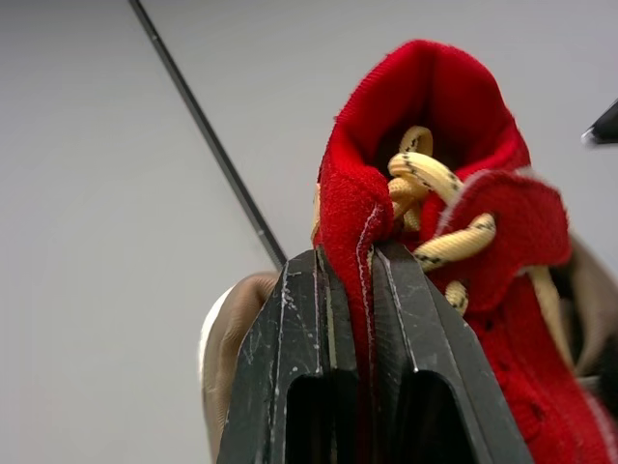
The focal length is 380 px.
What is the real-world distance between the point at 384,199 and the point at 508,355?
0.05 meters

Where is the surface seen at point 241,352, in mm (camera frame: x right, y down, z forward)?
(-12, 21, 63)

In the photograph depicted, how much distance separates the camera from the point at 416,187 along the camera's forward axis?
0.09 metres

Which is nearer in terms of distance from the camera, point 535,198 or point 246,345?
point 246,345

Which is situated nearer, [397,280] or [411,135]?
[397,280]

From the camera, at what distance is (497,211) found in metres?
0.09

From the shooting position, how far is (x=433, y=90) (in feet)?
0.32

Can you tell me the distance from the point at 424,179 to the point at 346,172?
1.8 centimetres

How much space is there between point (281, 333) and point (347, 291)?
1.8 centimetres

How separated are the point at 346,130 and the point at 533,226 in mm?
51

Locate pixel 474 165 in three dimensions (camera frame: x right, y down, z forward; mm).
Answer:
(39, -15, 91)

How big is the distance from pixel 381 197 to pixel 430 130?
34 mm

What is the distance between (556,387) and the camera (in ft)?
0.30

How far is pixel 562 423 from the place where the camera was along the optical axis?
0.278ft

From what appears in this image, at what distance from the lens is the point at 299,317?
2.56 inches

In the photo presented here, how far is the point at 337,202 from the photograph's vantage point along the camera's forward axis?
8.2cm

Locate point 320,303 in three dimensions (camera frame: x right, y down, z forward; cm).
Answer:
(0.1, 1.4, 6.8)

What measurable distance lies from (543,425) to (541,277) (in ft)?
0.12

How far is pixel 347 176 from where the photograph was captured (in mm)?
84

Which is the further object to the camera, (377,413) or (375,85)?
(375,85)

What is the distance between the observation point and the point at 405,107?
3.89 inches
